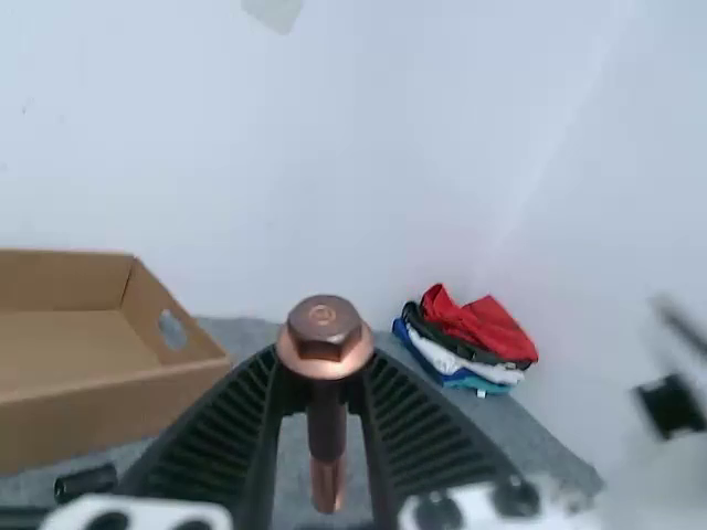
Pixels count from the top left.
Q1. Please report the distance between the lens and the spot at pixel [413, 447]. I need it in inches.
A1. 3.6 in.

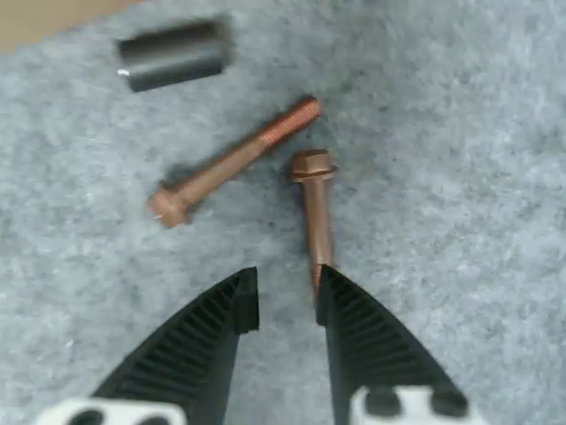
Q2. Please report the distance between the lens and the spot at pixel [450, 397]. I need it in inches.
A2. 3.4 in.

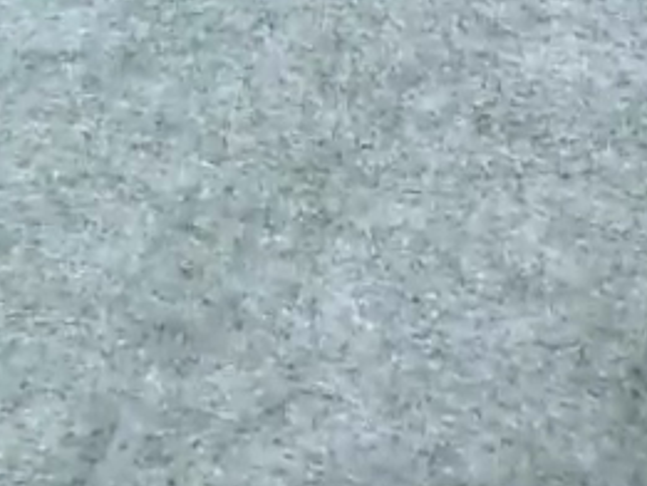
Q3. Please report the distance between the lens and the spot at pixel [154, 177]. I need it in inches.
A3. 7.9 in.

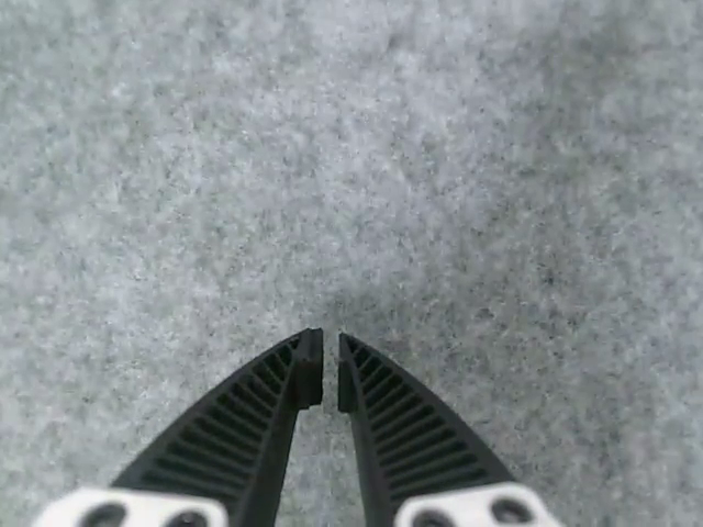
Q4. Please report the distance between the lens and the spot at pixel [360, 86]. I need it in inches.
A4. 5.7 in.

